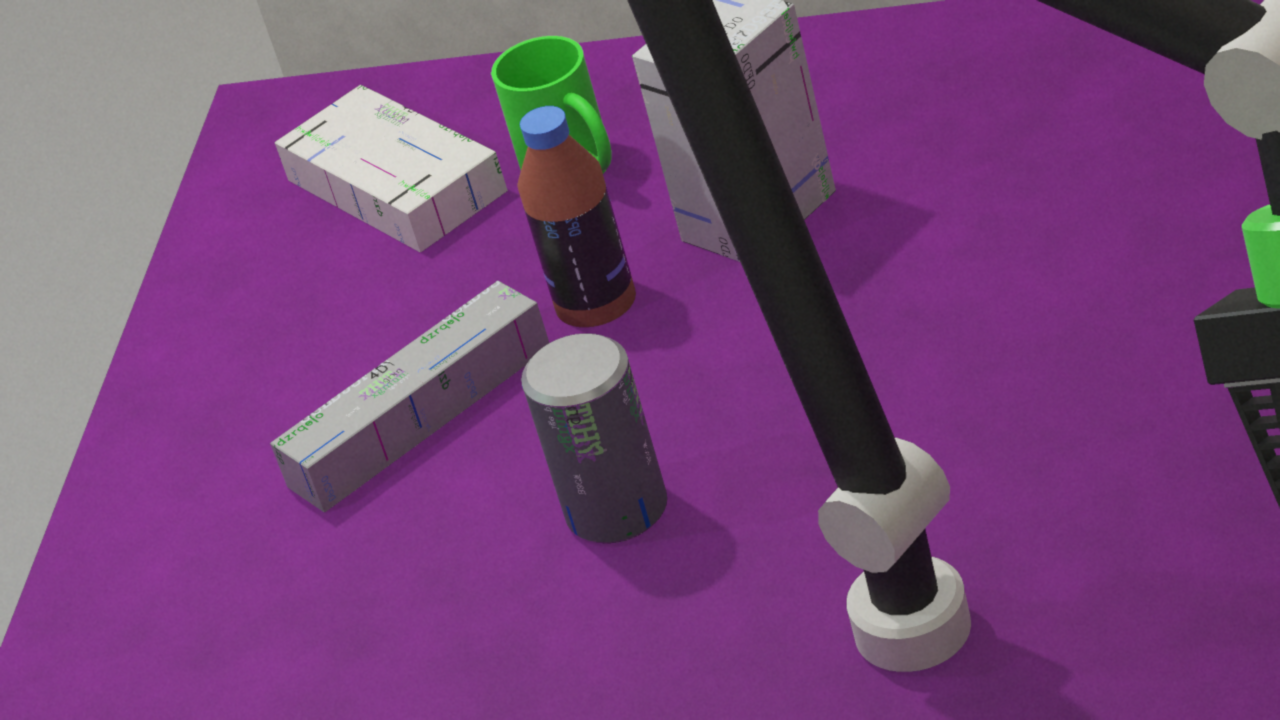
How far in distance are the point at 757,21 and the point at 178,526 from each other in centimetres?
50.7

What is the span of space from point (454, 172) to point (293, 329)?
0.16 meters

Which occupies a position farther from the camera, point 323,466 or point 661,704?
point 323,466

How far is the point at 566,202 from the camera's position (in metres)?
2.00

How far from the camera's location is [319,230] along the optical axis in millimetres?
2224

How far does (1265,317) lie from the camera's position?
1.45 meters

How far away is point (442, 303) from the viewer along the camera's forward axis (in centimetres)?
212.2

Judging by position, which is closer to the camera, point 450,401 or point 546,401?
point 546,401

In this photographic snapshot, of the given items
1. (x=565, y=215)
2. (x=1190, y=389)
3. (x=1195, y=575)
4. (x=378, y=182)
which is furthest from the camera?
(x=378, y=182)

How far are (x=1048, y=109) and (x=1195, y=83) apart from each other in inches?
4.06

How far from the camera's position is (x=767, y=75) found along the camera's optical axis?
2025 mm

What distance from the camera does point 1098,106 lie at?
2.13 meters

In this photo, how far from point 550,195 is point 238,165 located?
1.322ft

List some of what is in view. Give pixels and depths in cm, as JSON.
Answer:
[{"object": "box", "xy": [410, 396], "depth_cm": 198.7}]

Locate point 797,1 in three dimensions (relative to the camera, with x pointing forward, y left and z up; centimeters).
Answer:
(248.0, -12.8, 29.2)

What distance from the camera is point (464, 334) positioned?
2.02 meters

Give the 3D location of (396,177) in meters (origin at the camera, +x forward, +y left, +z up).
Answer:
(2.189, 0.175, 0.131)

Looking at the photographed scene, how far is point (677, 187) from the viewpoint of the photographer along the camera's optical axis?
2078mm
